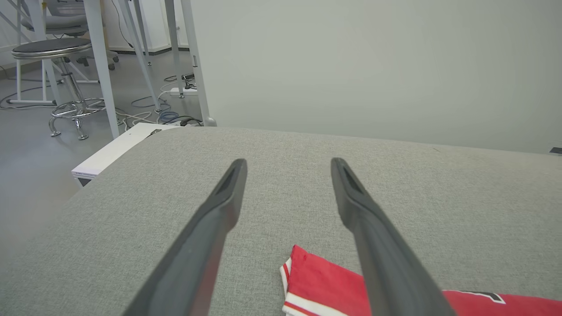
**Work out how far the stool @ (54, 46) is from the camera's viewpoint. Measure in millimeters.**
911

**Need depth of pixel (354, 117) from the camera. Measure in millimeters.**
671

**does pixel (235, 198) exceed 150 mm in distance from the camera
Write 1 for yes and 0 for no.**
0

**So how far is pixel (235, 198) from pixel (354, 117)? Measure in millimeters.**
653

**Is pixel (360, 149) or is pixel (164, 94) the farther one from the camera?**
pixel (164, 94)

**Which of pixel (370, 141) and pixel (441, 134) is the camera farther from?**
pixel (441, 134)

